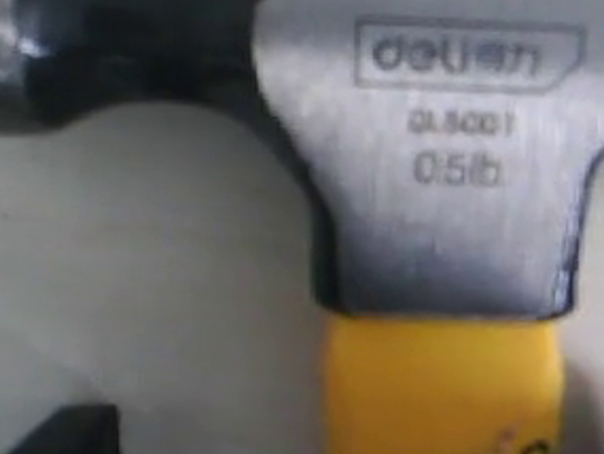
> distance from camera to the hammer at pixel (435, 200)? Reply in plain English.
Along the camera's viewing axis, the hammer at pixel (435, 200) is 9.4 centimetres out.
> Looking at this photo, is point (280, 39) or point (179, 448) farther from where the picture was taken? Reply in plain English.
Of point (280, 39) and point (179, 448), the one sitting further away is point (179, 448).
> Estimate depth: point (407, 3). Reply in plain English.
The estimated depth of point (407, 3) from the camera is 8.8 centimetres.
